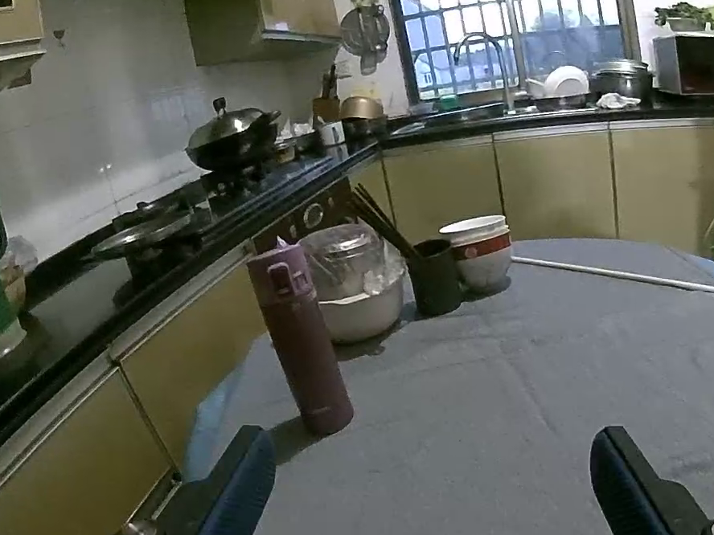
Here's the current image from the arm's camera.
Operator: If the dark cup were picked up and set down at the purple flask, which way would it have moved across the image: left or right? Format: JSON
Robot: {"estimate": "left"}
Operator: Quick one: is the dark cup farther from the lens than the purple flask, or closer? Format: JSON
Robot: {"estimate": "farther"}
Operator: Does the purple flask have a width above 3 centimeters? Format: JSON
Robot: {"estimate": true}
